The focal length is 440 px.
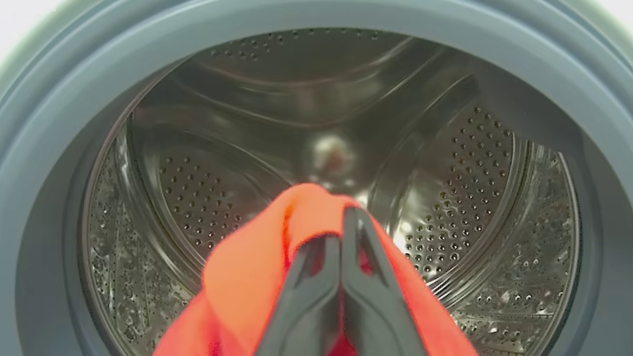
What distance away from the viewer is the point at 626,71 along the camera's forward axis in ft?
0.483

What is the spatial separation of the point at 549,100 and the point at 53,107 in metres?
0.193

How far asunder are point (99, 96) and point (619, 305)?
0.242 metres

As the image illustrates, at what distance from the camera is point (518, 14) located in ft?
0.469

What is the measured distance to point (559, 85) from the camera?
15.1 cm

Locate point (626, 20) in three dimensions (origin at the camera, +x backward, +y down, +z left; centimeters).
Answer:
(-14.3, -5.6, -11.0)

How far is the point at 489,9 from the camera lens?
0.142 meters

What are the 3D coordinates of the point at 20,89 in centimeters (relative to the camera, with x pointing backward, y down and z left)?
(-16.1, -3.3, 10.9)

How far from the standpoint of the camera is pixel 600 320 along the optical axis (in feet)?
0.687

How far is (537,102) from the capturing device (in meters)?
0.172

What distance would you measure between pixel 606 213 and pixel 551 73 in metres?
0.075

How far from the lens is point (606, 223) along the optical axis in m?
0.185

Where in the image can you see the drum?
(480, 195)

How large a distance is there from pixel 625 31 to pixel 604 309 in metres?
0.135

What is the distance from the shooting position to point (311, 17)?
0.149 metres

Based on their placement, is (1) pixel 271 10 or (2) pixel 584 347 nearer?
(1) pixel 271 10
